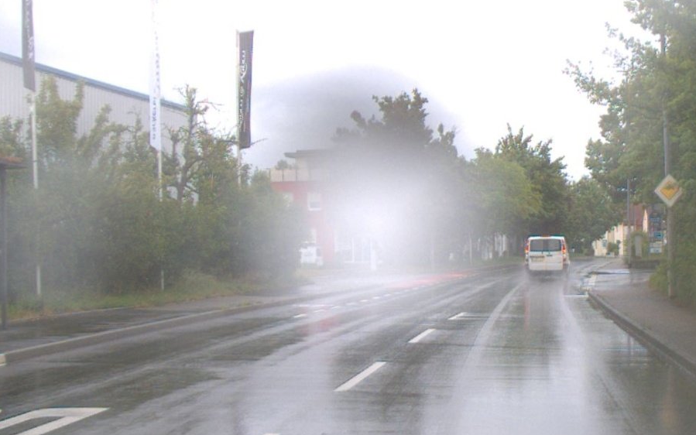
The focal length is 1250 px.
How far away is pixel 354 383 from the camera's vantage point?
13.7 m

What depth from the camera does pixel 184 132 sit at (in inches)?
1706

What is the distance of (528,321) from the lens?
52.7 metres

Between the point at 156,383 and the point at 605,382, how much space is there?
10.7 metres

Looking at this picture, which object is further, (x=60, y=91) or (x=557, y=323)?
(x=557, y=323)

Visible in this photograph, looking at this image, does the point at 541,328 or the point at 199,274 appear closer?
the point at 199,274

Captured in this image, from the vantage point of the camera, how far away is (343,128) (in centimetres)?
7115

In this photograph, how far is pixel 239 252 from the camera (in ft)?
126

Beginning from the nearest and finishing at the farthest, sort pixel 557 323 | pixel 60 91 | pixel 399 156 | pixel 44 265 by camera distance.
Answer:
pixel 44 265, pixel 60 91, pixel 557 323, pixel 399 156

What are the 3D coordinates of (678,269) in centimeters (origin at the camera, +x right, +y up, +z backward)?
(781, -118, -2894)

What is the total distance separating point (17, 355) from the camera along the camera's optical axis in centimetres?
1641

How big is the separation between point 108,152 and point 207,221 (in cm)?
338

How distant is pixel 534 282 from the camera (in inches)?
2077

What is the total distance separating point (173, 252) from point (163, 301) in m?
4.27

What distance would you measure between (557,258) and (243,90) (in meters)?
18.6

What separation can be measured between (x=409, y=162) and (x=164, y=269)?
1401 inches

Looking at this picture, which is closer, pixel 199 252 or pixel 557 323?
pixel 199 252

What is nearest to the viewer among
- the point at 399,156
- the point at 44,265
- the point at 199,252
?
the point at 44,265

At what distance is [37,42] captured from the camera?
2571cm

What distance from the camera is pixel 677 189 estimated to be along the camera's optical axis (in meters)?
30.1

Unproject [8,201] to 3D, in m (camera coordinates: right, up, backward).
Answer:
(-5.38, 0.23, -20.90)

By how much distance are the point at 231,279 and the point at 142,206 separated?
7.88 m

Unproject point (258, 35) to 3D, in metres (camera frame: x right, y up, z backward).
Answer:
(-2.69, 5.30, -38.94)
